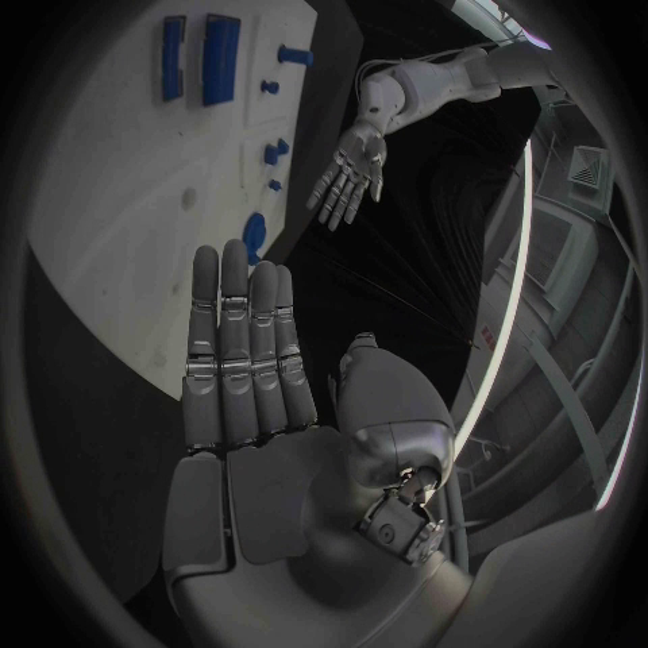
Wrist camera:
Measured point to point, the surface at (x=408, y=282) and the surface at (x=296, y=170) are 812 millimeters apart.
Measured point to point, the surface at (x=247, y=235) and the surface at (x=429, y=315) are 1084 millimeters apart.
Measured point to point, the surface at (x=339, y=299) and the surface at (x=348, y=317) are 91 millimeters apart.
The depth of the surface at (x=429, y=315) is 999 millimeters.
